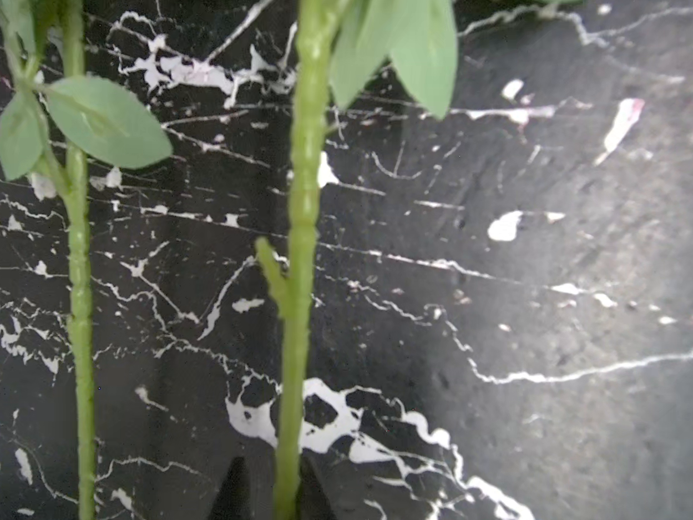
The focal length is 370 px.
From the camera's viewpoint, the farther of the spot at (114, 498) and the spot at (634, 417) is the spot at (114, 498).
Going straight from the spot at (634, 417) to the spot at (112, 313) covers 15.4 cm.
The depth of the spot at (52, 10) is 8.4 cm.
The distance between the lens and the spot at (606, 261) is 10.2 cm.
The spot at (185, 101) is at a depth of 11.3 cm.
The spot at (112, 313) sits 12.2 cm from the camera.
